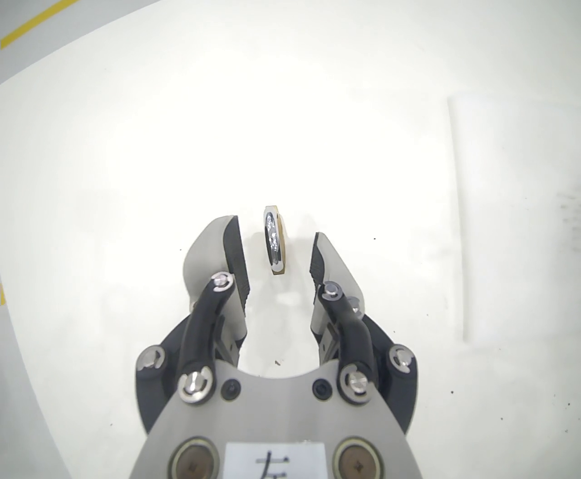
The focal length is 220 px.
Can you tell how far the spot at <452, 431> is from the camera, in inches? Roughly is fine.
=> Approximately 6 in.
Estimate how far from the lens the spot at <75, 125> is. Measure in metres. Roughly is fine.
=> Approximately 0.18 m.
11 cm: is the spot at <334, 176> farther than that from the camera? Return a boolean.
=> True
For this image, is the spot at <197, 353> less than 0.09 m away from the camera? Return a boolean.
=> True
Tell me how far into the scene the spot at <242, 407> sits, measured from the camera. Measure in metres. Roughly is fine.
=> Approximately 0.06 m.
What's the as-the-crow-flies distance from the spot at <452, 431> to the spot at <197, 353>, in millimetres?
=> Approximately 226 mm.
